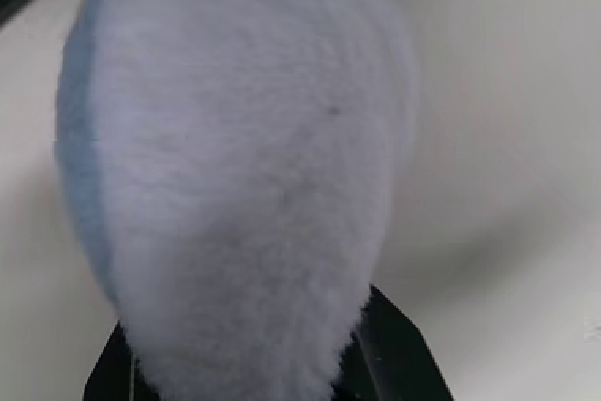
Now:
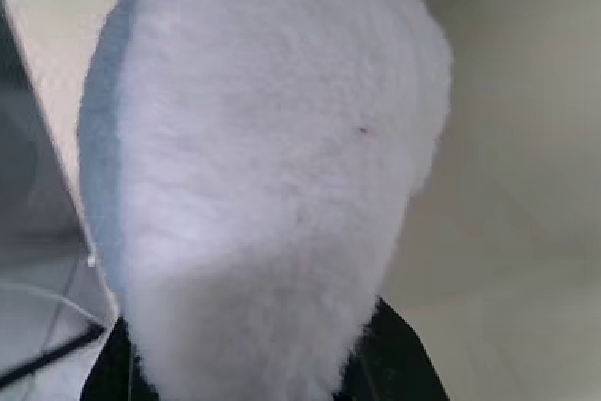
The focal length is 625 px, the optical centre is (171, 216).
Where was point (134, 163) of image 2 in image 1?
moved
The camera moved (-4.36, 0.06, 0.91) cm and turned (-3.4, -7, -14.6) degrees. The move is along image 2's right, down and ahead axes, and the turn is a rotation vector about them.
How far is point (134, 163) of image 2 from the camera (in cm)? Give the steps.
Match in image 1: it moved, so can't triangulate
Depth by eye ≈ 5.7 cm
